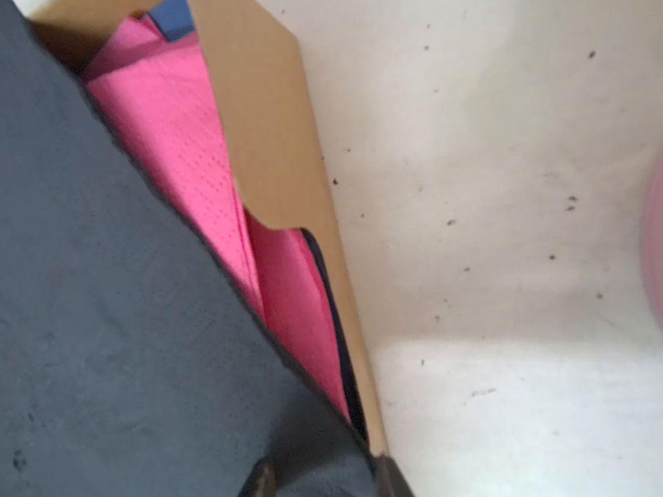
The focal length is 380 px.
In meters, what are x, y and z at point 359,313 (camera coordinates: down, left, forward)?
(0.022, -0.010, 0.131)

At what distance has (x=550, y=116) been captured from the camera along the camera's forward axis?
0.107 meters

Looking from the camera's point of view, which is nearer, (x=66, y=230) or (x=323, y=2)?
(x=66, y=230)

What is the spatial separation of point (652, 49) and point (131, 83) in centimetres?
12.9

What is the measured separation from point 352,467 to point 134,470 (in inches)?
2.71

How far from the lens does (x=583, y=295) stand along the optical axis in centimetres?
10.7

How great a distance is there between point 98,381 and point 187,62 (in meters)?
0.088

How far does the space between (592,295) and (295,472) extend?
0.301 feet

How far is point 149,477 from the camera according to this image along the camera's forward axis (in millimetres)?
108

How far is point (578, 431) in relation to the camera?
0.364 ft

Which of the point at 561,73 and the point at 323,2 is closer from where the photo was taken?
the point at 561,73

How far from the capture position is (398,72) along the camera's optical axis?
0.121 meters

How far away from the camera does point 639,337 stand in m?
0.103

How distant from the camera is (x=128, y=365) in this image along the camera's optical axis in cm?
10.4

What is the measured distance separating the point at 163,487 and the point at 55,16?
121mm

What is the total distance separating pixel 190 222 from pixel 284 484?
64 mm

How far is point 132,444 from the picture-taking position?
0.109m

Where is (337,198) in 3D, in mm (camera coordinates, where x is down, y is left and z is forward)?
(-16, -2, 131)

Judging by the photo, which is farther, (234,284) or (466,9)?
(466,9)

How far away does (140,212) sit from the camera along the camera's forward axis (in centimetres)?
9.3

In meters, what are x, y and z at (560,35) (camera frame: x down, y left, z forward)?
(-0.054, -0.062, 0.104)
